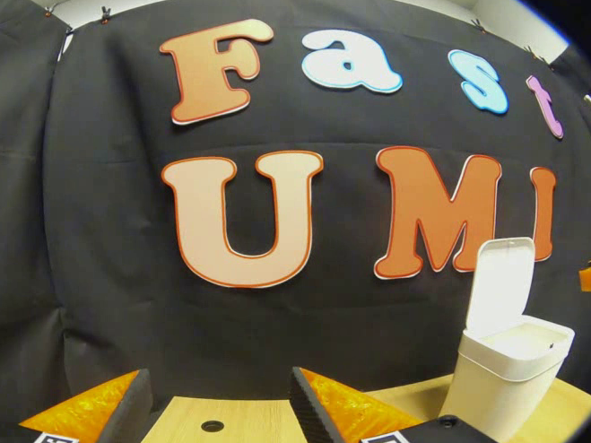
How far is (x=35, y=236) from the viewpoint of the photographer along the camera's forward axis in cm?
49.9

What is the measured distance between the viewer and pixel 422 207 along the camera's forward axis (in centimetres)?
56.5

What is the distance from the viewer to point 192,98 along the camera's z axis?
1.941 ft

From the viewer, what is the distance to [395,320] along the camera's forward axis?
0.582 metres

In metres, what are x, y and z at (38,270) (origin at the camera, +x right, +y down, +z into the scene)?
(-0.636, 0.126, 0.495)

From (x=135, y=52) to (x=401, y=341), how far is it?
3.569 ft

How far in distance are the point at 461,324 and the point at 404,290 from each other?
0.193m

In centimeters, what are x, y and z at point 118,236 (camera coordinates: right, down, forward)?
(-39.1, 3.1, 55.2)

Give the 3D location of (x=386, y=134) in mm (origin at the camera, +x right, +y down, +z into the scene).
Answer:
(202, -207, 568)

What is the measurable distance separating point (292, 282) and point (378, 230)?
0.211 m

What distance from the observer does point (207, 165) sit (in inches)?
22.61

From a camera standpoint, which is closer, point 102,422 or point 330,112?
point 102,422

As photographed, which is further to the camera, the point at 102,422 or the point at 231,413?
the point at 231,413

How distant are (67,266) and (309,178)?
610 mm

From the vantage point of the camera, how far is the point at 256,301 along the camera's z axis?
1.854 ft

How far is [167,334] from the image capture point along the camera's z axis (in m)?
0.561

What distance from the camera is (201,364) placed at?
1.860 feet

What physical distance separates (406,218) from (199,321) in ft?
1.667

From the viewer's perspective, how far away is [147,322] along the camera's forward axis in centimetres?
55.5

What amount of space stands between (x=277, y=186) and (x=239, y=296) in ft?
0.877

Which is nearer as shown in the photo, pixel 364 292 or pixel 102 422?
pixel 102 422
